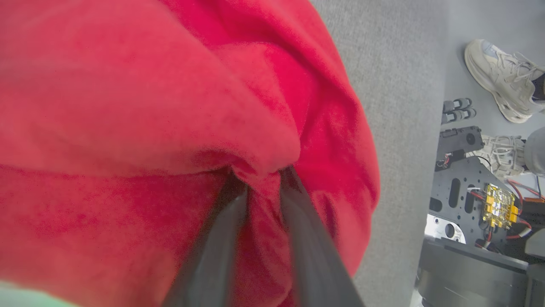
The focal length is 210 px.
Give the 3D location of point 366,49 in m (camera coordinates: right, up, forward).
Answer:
(0.065, 0.066, 0.140)

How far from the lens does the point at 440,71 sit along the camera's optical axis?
0.17m

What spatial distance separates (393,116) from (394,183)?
0.05 metres

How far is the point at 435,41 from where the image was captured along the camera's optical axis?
172mm

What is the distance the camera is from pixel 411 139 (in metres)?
0.15

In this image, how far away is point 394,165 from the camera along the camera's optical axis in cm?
14.5

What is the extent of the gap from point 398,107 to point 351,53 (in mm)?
55

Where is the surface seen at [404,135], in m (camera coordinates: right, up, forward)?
(0.098, 0.009, 0.152)

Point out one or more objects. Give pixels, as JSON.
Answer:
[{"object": "red garment", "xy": [127, 106]}]

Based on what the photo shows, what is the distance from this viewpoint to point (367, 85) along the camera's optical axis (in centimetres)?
13.8

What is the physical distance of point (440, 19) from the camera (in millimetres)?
180

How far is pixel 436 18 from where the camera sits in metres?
0.18

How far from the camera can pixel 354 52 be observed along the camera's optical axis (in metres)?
0.14
